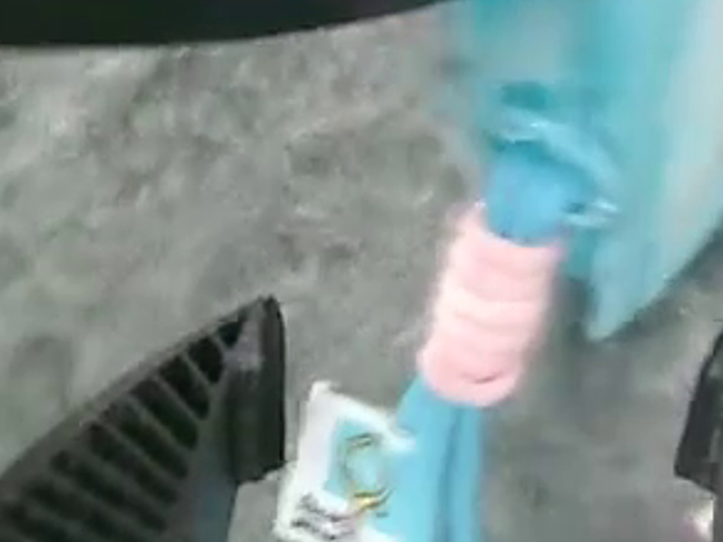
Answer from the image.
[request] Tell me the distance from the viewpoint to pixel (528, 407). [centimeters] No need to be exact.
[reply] About 20 cm.
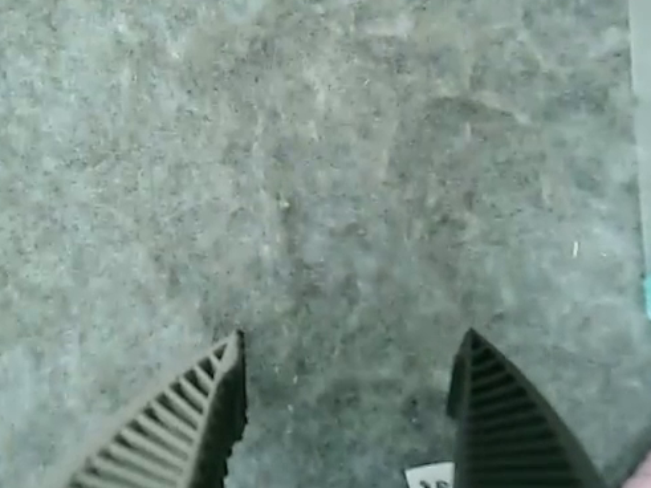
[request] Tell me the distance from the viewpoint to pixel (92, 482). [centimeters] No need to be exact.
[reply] About 9 cm.
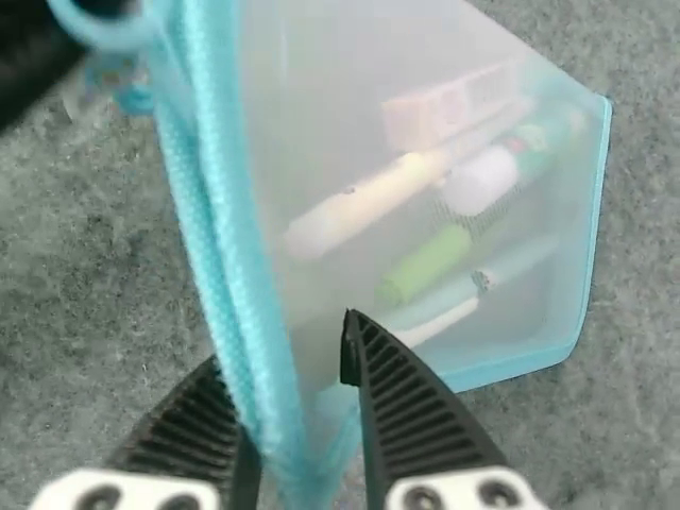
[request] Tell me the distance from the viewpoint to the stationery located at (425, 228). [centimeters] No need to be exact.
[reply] About 18 cm.
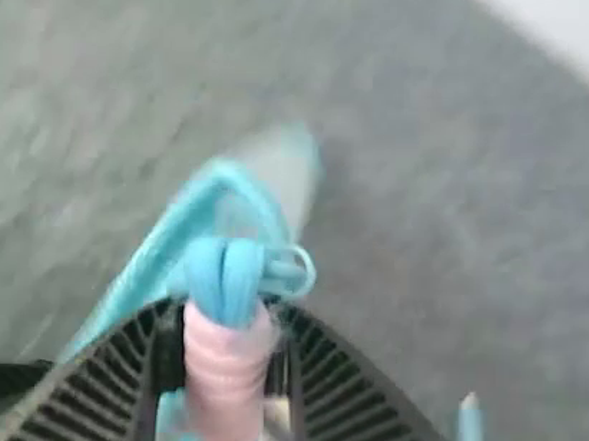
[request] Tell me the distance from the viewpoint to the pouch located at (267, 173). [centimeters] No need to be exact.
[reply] About 37 cm.
